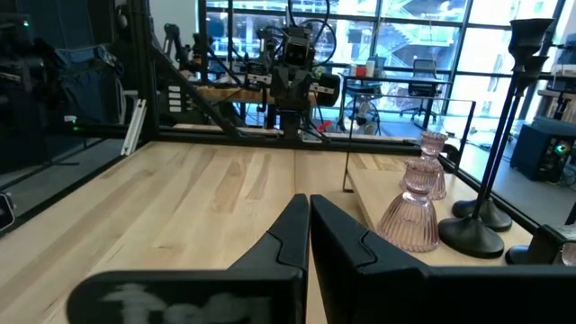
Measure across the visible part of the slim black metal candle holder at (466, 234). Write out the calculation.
Real size ≈ 23.8 cm
Edges: (466, 253), (538, 19)
Size in the image = sqrt((538 - 466)^2 + (253 - 19)^2) = 245 px
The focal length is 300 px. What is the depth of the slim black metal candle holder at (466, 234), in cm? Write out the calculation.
Distance = focal length * real size / size in the image = 300 * 23.8 / 245 = 29.1 cm
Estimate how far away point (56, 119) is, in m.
0.74
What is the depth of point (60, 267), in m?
0.32
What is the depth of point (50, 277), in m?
0.31
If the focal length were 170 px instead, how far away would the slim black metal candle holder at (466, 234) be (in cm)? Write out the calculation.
Distance = focal length * real size / size in the image = 170 * 23.8 / 245 = 16.5 cm
